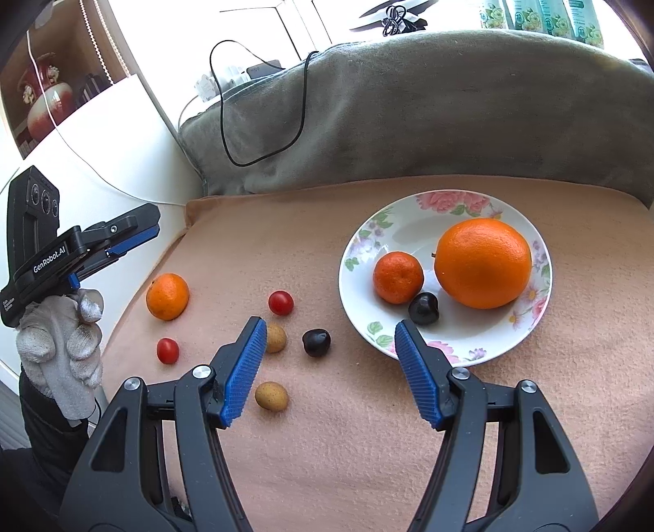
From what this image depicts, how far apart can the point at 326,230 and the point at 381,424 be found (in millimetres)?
226

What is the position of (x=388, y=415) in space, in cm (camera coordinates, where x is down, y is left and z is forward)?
(10.7, -4.1, 14.4)

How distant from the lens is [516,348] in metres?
0.136

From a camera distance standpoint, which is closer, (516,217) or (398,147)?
(516,217)

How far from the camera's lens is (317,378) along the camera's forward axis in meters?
0.184

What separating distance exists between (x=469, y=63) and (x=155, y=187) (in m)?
0.557

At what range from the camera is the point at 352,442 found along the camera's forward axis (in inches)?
5.42

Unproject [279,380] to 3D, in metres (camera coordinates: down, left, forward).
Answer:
(0.103, 0.041, 0.193)

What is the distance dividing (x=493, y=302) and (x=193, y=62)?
0.711m

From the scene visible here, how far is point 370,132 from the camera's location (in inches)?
10.17

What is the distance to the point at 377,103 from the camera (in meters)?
0.228

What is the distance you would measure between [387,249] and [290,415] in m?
0.169

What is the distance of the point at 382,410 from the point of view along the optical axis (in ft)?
0.487

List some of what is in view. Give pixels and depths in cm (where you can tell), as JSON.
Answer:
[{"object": "red vase", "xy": [45, 102]}, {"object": "grey folded blanket", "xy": [409, 115], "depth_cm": 22.7}, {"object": "black cable", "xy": [304, 102]}, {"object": "mandarin", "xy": [397, 277], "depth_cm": 18.3}, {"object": "dark plum", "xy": [423, 309], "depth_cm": 17.3}, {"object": "floral white plate", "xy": [446, 348]}]

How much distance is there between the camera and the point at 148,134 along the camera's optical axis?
1.235 feet

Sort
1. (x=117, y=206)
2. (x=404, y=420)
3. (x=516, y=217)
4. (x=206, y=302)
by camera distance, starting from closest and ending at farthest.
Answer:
(x=404, y=420) → (x=516, y=217) → (x=206, y=302) → (x=117, y=206)

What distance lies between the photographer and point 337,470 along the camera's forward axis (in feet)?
0.409

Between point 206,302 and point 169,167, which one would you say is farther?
point 169,167
